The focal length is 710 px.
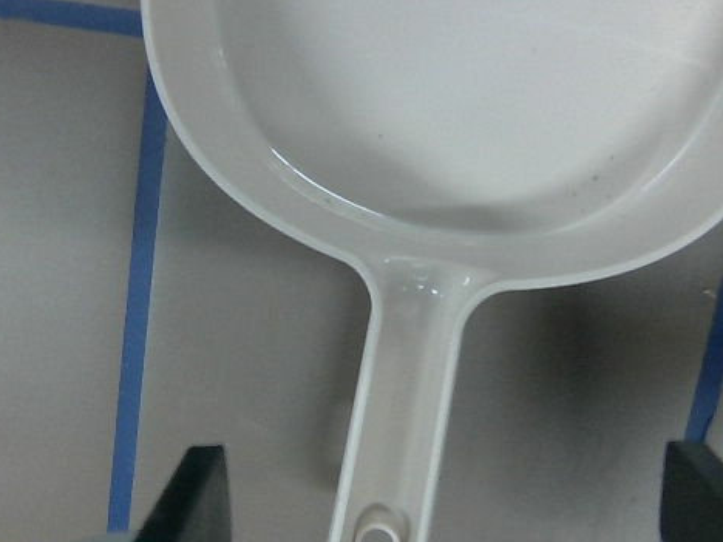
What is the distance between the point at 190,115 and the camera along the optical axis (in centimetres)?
24.4

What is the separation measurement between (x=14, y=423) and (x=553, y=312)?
0.23 meters

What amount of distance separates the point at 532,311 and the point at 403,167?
79mm

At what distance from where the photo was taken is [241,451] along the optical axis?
0.983ft

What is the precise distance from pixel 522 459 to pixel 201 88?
0.19m

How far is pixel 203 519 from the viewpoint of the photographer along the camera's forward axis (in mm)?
121

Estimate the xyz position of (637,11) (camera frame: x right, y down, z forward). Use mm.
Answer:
(99, -93, 257)

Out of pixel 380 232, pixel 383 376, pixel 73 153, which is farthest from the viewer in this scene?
pixel 73 153

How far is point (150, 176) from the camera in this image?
0.30 meters

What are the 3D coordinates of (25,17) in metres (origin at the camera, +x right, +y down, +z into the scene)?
(-0.137, -0.103, 0.302)

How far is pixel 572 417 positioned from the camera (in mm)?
288

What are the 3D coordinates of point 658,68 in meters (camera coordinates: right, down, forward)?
(0.107, -0.073, 0.258)

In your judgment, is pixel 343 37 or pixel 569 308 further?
pixel 569 308

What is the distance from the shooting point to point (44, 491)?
309 millimetres

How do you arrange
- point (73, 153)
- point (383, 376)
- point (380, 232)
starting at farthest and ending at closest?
point (73, 153), point (380, 232), point (383, 376)

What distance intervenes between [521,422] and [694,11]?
0.17 meters

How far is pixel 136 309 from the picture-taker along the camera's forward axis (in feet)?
0.99

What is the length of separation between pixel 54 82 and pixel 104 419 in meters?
0.14

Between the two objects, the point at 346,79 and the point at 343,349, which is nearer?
the point at 346,79

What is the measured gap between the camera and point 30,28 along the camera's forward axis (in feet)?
1.00

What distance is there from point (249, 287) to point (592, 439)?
0.507 feet

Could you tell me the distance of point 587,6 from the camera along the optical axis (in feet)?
0.84

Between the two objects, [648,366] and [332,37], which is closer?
[332,37]
